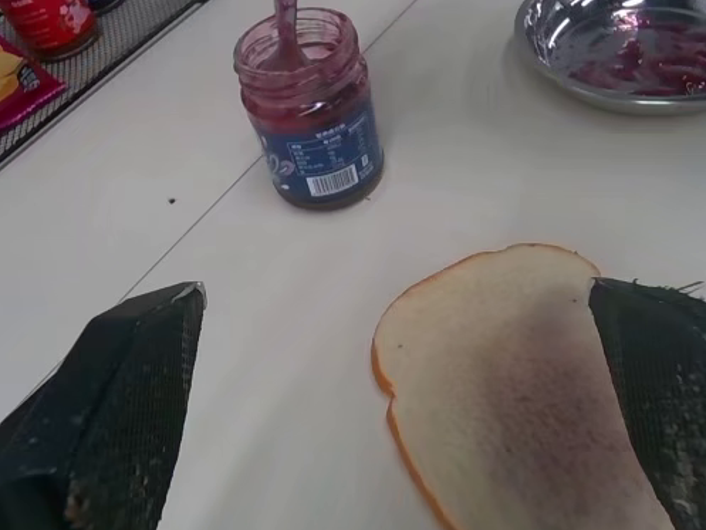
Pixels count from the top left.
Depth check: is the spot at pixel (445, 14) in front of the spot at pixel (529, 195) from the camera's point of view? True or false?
False

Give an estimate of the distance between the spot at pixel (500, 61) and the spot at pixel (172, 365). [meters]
0.295 m

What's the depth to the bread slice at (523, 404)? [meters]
0.187 m

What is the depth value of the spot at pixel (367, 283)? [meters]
0.243 m

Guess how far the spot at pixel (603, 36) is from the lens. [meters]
0.312 m

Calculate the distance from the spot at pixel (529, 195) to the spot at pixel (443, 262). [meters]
0.054 m

